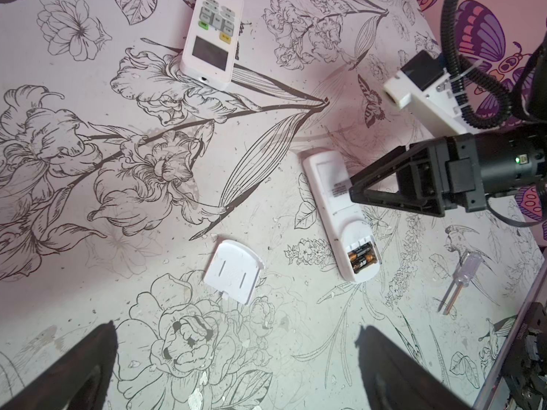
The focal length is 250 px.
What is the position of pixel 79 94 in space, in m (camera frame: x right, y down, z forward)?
(-0.166, -0.089, 0.187)

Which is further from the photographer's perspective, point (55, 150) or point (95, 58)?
point (95, 58)

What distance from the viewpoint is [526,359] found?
0.453 m

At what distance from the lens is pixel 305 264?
277 millimetres

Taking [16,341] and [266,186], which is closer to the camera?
[16,341]

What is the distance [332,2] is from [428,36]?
1.039 ft

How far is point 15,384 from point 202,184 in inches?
7.14

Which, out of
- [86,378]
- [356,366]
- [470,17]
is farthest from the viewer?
[470,17]

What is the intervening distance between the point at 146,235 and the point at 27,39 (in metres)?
0.182

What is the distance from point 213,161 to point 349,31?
1.201 feet

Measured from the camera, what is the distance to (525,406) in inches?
16.80

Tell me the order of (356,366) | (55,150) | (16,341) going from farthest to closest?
1. (356,366)
2. (55,150)
3. (16,341)

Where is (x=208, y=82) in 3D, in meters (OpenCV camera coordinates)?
(-0.070, -0.122, 0.252)

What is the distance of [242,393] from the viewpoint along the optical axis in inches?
8.28

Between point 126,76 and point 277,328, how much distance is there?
0.265 m

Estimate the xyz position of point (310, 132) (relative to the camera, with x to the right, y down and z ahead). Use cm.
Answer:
(4.5, -8.9, 33.2)

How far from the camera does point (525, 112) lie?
0.260m

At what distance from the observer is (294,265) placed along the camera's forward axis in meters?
0.270

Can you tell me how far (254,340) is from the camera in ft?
0.743

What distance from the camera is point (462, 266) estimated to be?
446mm

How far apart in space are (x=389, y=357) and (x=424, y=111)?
0.260 meters

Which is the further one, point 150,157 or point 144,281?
point 150,157

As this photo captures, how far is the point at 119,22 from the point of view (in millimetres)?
221
